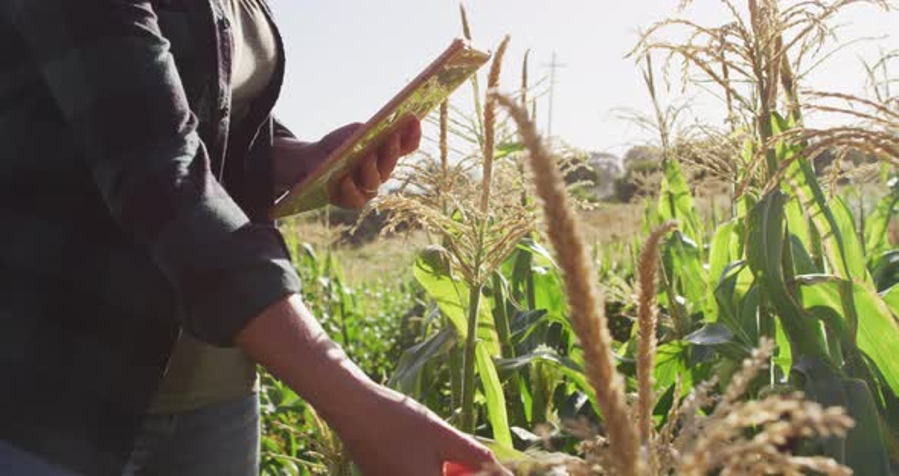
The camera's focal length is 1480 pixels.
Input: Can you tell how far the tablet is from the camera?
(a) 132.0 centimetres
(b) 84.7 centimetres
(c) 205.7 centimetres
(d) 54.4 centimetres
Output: (a)
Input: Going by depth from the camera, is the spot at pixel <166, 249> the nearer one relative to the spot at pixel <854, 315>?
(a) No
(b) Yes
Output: (b)
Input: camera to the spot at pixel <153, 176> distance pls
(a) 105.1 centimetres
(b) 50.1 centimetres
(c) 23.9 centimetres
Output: (a)
